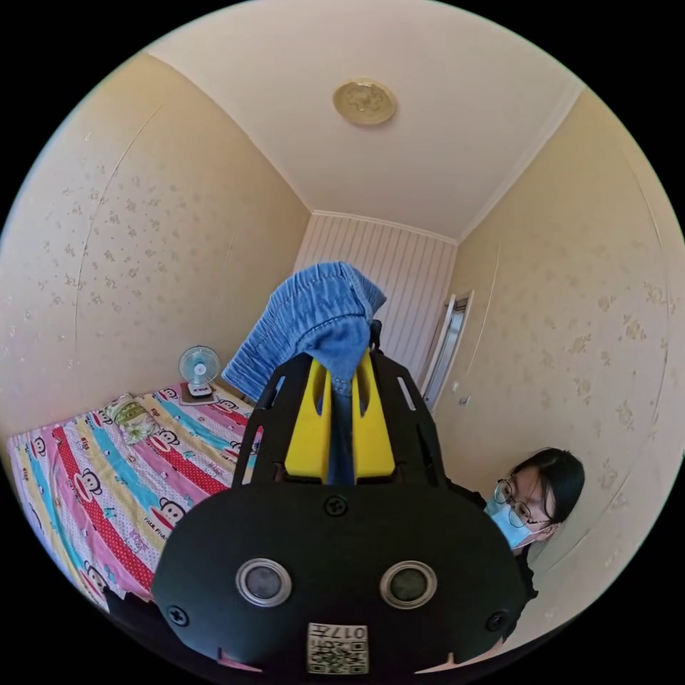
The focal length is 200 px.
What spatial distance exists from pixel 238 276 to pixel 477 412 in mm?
2327

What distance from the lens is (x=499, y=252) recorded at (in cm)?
118.9

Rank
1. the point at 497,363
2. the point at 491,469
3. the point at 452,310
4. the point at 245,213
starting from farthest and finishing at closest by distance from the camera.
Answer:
the point at 452,310, the point at 245,213, the point at 497,363, the point at 491,469

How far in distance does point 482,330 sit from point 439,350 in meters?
0.838

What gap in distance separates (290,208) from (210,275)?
126.7 cm

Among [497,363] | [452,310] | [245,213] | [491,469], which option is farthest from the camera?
[452,310]

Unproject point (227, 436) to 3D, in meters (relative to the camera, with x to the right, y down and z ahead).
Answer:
(-0.836, 0.598, 1.186)

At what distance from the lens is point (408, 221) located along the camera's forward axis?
7.035 feet

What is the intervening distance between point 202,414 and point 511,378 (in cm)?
207.0

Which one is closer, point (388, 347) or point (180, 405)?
point (180, 405)

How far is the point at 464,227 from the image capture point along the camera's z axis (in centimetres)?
183.6

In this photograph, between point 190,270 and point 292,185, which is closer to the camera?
point 190,270

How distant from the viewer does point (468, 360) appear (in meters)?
1.447

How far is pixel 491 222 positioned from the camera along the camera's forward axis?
4.361 ft

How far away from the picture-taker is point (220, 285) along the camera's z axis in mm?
1596

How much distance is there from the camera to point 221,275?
5.111 ft

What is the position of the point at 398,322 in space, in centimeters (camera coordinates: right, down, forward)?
(62.9, -34.3, 240.1)

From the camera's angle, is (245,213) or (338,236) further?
(338,236)

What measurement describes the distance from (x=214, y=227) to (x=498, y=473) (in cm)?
249.5

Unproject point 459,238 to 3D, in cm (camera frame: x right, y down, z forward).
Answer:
(144.2, -144.3, 211.6)

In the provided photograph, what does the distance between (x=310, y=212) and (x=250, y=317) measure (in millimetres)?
1657

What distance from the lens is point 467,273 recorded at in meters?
1.807

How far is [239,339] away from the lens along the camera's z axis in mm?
2093
